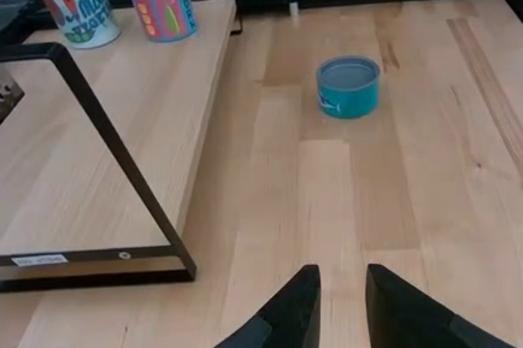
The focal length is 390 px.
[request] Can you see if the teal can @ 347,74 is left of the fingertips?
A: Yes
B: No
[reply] B: No
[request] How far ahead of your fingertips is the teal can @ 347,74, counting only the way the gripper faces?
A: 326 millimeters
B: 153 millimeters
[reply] A: 326 millimeters
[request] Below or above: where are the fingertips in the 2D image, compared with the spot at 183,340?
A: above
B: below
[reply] A: above
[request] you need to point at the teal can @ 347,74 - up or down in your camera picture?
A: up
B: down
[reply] A: up
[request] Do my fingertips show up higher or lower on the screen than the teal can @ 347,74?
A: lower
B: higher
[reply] A: lower
